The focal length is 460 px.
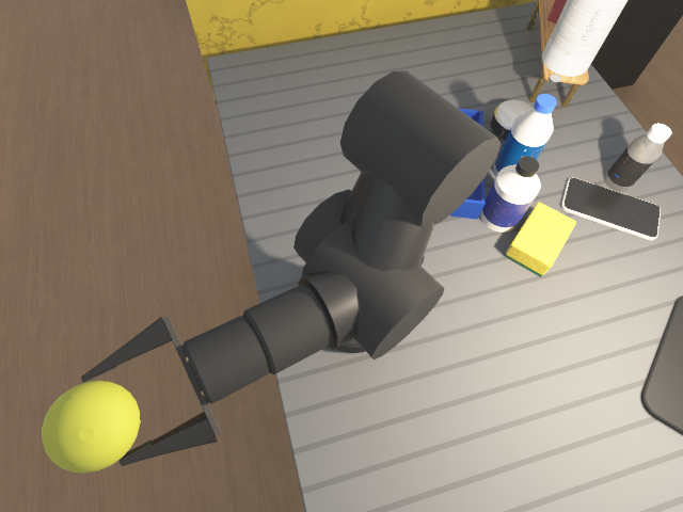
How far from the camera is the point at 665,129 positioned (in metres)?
0.72

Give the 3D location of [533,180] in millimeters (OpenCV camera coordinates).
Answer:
(288, -113, 686)

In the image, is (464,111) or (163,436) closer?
(163,436)

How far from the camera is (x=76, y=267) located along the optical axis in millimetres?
1699

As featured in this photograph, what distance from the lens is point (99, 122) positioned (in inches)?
80.80

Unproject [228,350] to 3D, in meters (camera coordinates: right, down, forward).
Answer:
(-0.102, 0.086, 0.413)

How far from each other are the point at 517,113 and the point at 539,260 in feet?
1.05

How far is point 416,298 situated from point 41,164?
2050 mm

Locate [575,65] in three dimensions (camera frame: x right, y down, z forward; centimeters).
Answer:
(42.6, -34.6, 82.9)

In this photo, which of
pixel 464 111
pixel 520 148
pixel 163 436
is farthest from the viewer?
pixel 464 111

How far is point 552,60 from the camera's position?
0.84 meters

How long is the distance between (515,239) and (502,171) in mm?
110

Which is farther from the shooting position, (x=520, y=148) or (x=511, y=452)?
(x=520, y=148)

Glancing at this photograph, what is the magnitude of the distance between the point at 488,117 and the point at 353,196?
54.7 cm

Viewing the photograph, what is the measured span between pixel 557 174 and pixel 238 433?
1.17 m

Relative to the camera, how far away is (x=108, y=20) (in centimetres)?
240.0

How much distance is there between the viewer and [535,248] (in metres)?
0.72

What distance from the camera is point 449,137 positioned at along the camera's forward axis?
1.309 feet

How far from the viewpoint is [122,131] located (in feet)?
6.65

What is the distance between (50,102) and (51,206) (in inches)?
23.86

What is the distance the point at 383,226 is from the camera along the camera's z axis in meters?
0.45

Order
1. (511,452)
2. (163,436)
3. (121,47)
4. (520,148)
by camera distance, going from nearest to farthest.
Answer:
(163,436) → (511,452) → (520,148) → (121,47)

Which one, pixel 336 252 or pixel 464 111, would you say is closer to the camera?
pixel 336 252
